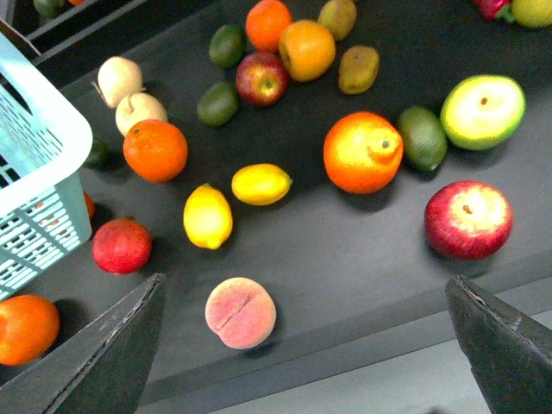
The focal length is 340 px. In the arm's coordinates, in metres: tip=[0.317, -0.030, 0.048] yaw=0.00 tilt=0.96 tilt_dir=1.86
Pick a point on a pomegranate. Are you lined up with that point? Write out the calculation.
Pomegranate: at (121, 247)
Spot straight below the gripper: (388, 332)
Gap right in the image ≈ -0.324 m
Gap up in the image ≈ 0.107 m
Image right, in the arm's axes = (cos(yaw), sin(yaw)) = (cos(0.00), sin(0.00)) = (1.000, 0.000)
Image up, in the arm's axes = (-sin(yaw), cos(yaw)) = (0.000, 1.000)
Move = gap right * image right + gap up * image up = -0.324 * (1.000, 0.000) + 0.107 * (0.000, 1.000) = (-0.324, 0.107) m
New position = tip + move = (0.317, -0.030) + (-0.324, 0.107) = (-0.007, 0.077) m
Length of the move = sqrt((-0.324)^2 + 0.107^2) = 0.341 m
Lined up (within 0.02 m)? 0.341 >= 0.02, so no
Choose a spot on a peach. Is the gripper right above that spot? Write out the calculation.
Peach: at (241, 311)
Spot straight below the gripper: (388, 332)
Gap right in the image ≈ -0.147 m
Gap up in the image ≈ 0.021 m
Image right, in the arm's axes = (cos(yaw), sin(yaw)) = (cos(0.00), sin(0.00)) = (1.000, 0.000)
Image up, in the arm's axes = (-sin(yaw), cos(yaw)) = (0.000, 1.000)
Move = gap right * image right + gap up * image up = -0.147 * (1.000, 0.000) + 0.021 * (0.000, 1.000) = (-0.147, 0.021) m
New position = tip + move = (0.317, -0.030) + (-0.147, 0.021) = (0.170, -0.009) m
Length of the move = sqrt((-0.147)^2 + 0.021^2) = 0.148 m
Lined up (within 0.02 m)? 0.148 >= 0.02, so no
